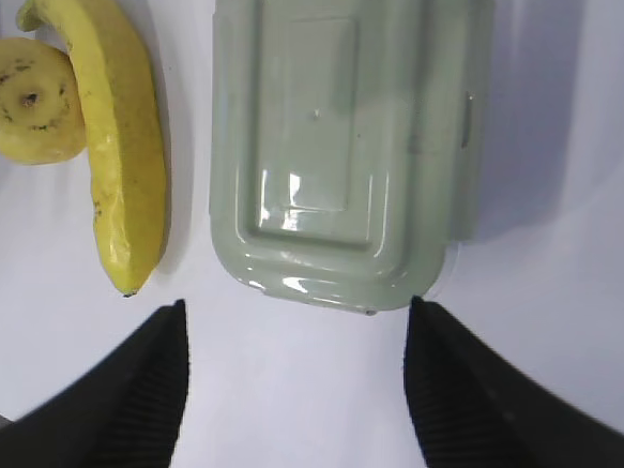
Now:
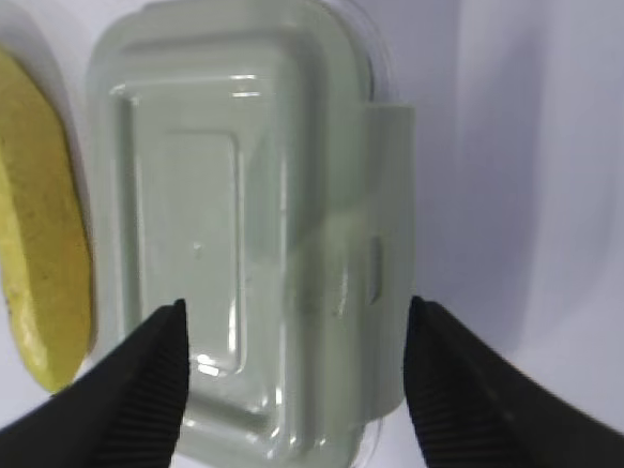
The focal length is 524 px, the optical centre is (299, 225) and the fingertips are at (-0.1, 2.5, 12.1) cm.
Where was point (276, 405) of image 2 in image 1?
[380, 231]
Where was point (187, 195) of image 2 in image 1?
[312, 71]
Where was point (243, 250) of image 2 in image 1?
[357, 110]
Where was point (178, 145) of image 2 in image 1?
[308, 30]
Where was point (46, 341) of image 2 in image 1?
[130, 238]
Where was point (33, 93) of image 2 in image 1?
[130, 28]
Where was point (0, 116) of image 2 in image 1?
[105, 38]
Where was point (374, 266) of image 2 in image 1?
[464, 118]
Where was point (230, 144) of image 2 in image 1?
[351, 24]
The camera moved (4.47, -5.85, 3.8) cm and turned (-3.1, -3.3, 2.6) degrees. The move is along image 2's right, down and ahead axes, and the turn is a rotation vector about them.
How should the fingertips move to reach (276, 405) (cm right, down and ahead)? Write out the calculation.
Match in image 1: (380, 231)
Lens distortion: small
Corrected for the turn = (380, 231) rotated by (3.1, 3.3, -2.6) degrees = (411, 198)
Parallax in y = 198 - 405 = -207 px
Pixels from centre = 198 - 225 = -27 px
Depth = (focal length · move down - pixels from centre · move ahead) / parallax = (524 · (-5.85) - (-27) · 3.8) / (-207) = (-3065.4 - (-102.6)) / (-207) = -2962.8 / (-207) = 14.3 cm
Right of the camera = (x - centre x) · depth / focal length = (276 - 299) · 14.3 / 524 = -0.6 cm
Down from the camera = (y - centre y) · depth / focal length = (405 - 225) · 14.3 / 524 = 4.9 cm
From the fingertips = (right, down, depth) - fingertips = (-0.6, 4.9, 14.3) - (-0.1, 2.5, 12.1) = (-0.5, 2.4, 2.2) cm
Would the fingertips close on that exact spot? no
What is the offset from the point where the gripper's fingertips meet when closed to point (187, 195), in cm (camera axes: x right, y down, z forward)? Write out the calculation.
Match in image 1: (312, 71)
Lens distortion: small
Corrected for the turn = (312, 71) rotated by (3.1, 3.3, -2.6) degrees = (335, 38)
Parallax in y = 38 - 195 = -157 px
Pixels from centre = 38 - 225 = -187 px
Depth = (focal length · move down - pixels from centre · move ahead) / parallax = (524 · (-5.85) - (-187) · 3.8) / (-157) = (-3065.4 - (-710.6)) / (-157) = -2354.8 / (-157) = 15.0 cm
Right of the camera = (x - centre x) · depth / focal length = (187 - 299) · 15.0 / 524 = -3.2 cm
Down from the camera = (y - centre y) · depth / focal length = (195 - 225) · 15.0 / 524 = -0.9 cm
From the fingertips = (right, down, depth) - fingertips = (-3.2, -0.9, 15.0) - (-0.1, 2.5, 12.1) = (-3.1, -3.4, 2.9) cm
Would the fingertips close on that exact spot? no
